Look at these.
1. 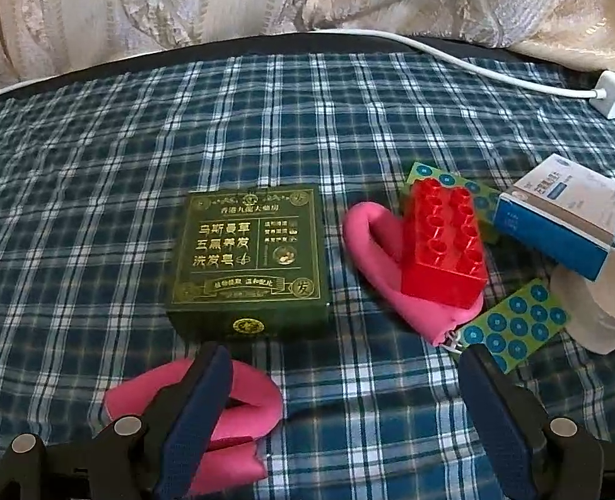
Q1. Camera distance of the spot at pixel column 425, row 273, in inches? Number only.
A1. 5.7

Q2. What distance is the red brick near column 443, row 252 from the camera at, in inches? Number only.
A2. 5.6

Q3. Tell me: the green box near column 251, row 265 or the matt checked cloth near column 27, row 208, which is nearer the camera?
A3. green box

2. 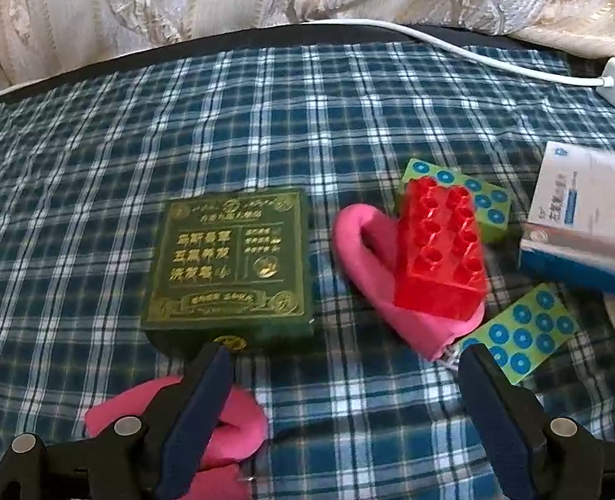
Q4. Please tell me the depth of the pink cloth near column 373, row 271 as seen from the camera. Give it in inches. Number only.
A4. 6.2

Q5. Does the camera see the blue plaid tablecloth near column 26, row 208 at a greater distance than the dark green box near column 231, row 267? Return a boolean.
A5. true

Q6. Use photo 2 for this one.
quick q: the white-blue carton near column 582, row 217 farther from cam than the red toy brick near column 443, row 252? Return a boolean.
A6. true

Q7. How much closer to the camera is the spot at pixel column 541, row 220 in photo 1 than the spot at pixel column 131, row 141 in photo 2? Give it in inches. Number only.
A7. 3.5

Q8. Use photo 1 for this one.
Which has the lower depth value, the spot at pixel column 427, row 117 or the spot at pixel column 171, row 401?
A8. spot at pixel column 171, row 401

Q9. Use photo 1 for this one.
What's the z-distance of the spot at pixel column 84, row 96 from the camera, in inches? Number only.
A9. 12.1

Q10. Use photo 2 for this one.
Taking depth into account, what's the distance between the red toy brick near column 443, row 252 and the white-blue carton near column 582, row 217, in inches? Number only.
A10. 3.6

